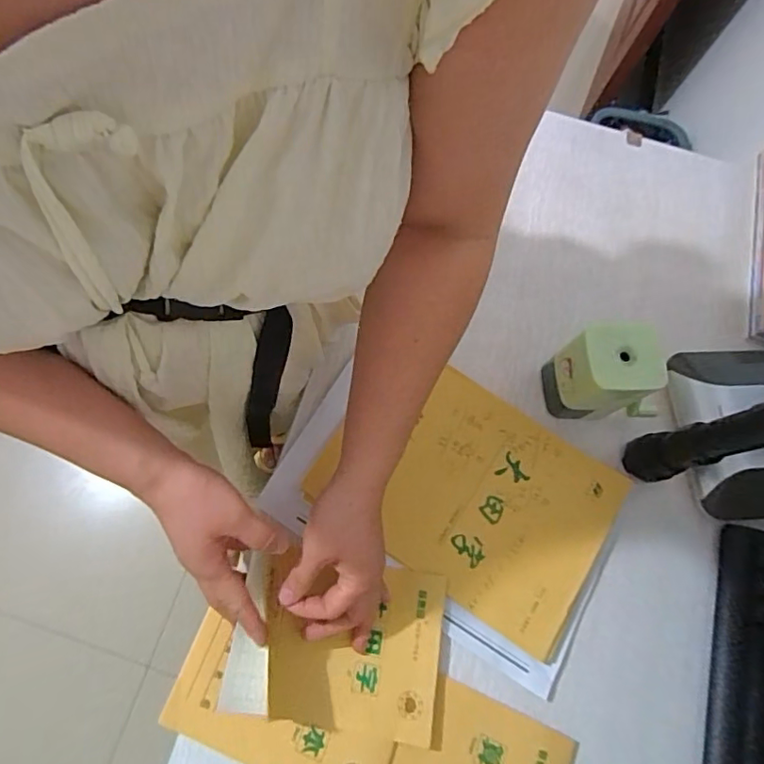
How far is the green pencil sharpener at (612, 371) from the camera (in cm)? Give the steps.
Edge pixels: (541, 371), (668, 371)
Actual size ≈ 11.8 cm
Apparent size = 668 - 541 = 127 px
Focal length ≈ 540 px
Depth = focal length * actual size / apparent size = 540 * 11.8 / 127 = 50.2 cm
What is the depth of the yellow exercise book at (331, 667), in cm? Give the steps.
Edge pixels: (234, 628), (438, 664)
Actual size ≈ 16.8 cm
Apparent size = sqrt((438 - 234)^2 + (664 - 628)^2) = 207 px
Depth = focal length * actual size / apparent size = 540 * 16.8 / 207 = 43.8 cm
